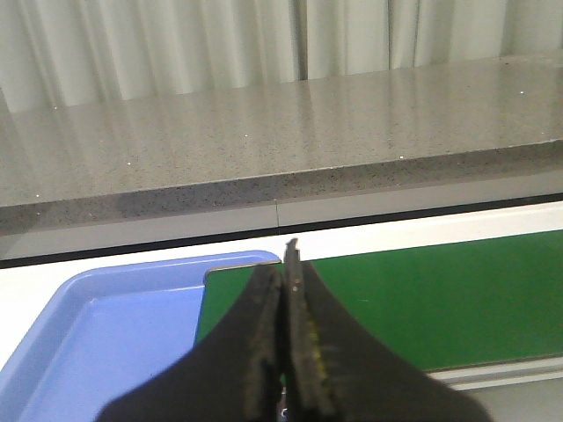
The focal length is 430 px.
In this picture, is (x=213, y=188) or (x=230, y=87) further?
(x=230, y=87)

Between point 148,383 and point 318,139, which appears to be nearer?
point 148,383

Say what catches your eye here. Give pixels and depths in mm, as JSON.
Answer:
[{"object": "blue tray", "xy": [114, 333], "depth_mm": 449}]

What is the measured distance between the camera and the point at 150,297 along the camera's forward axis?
0.495m

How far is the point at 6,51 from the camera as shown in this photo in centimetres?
95.7

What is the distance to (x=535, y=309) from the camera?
0.337 m

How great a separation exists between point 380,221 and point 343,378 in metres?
0.556

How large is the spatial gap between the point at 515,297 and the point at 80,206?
493 millimetres

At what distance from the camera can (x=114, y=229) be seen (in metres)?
0.575

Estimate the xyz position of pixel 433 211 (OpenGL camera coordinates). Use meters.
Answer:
(0.209, -0.025, -0.601)

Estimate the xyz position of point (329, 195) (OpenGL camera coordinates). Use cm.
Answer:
(6.3, -0.3, -57.4)

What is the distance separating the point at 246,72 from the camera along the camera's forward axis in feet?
3.234

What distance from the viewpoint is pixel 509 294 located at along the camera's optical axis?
354 mm

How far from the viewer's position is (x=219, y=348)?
0.071 meters

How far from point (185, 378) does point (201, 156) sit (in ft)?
1.924

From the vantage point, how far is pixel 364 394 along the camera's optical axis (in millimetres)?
56

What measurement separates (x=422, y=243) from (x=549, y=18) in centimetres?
72.3

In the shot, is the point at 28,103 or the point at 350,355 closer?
the point at 350,355
